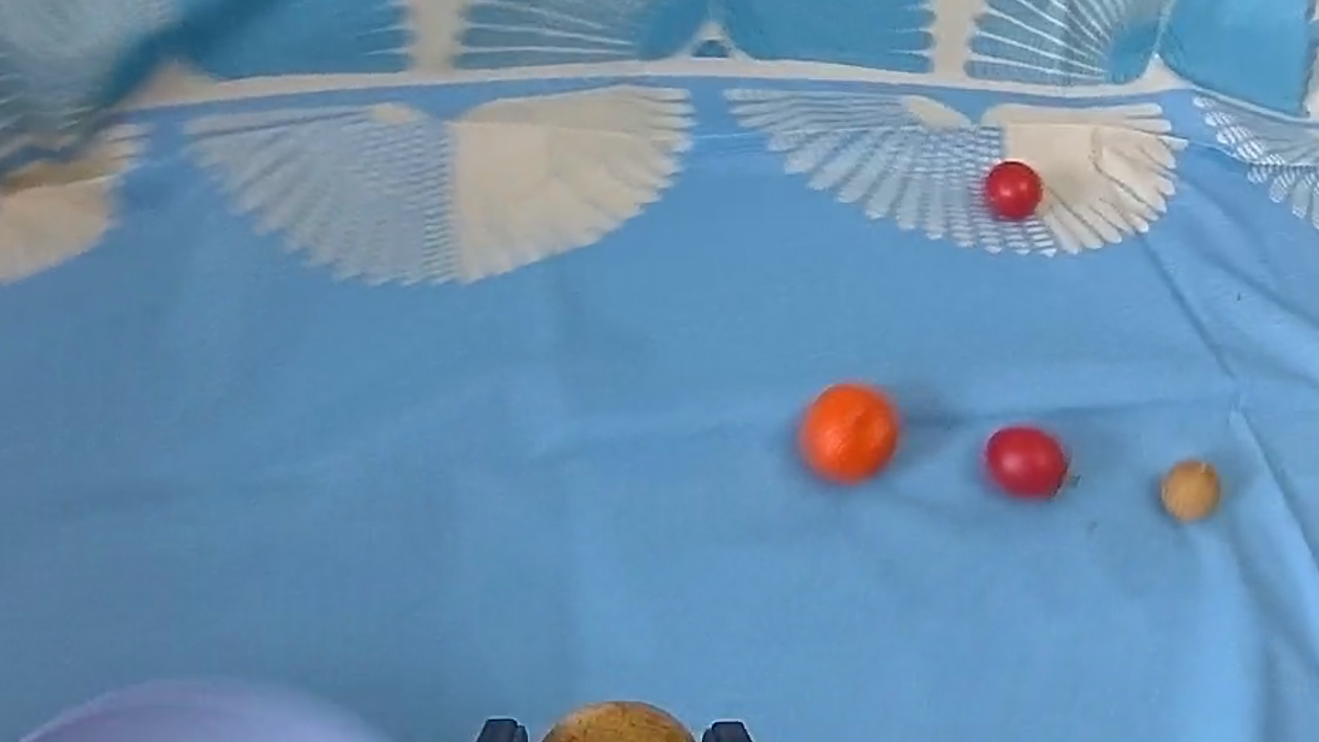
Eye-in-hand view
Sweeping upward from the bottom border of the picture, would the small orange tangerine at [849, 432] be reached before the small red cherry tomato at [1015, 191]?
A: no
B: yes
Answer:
B
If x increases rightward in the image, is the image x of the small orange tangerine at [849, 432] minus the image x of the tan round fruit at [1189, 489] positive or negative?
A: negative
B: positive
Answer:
A
